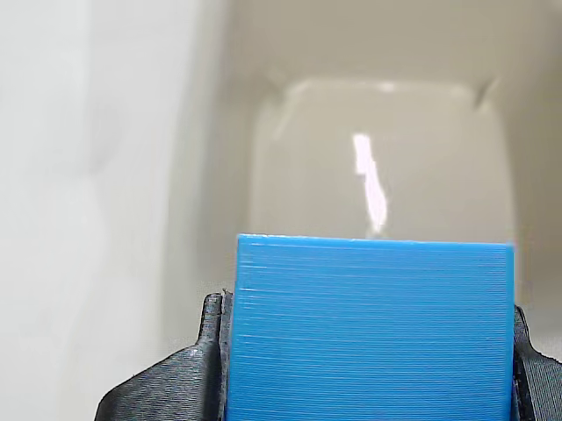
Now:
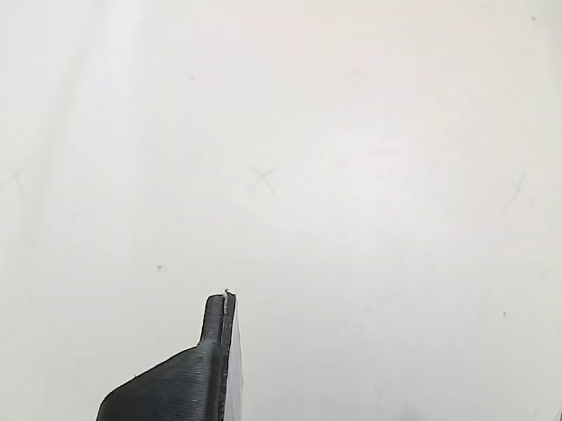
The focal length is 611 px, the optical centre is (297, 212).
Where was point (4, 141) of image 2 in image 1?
out of view
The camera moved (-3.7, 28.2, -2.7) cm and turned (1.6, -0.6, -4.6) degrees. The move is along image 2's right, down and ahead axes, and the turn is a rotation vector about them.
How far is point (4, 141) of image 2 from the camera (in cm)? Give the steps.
Same point in image 1: out of view, so can't triangulate
Depth ≈ 22.8 cm
